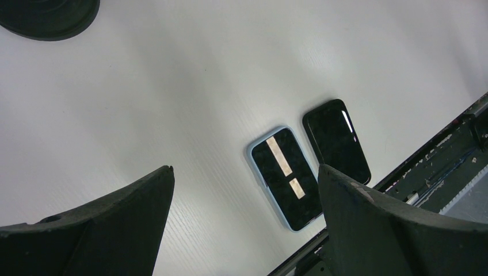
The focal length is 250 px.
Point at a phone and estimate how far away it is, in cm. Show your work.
Pixel: (280, 165)
Endpoints: (264, 135), (311, 221)
Size in pixels = √((311 − 264)² + (221 − 135)²) = 98 px
Actual size ≈ 14.8 cm
Depth = focal length × actual size / size in pixels = 250 × 14.8 / 98 = 37.8 cm
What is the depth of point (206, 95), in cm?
32.6
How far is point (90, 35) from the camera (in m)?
0.282
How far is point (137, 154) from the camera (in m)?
0.301
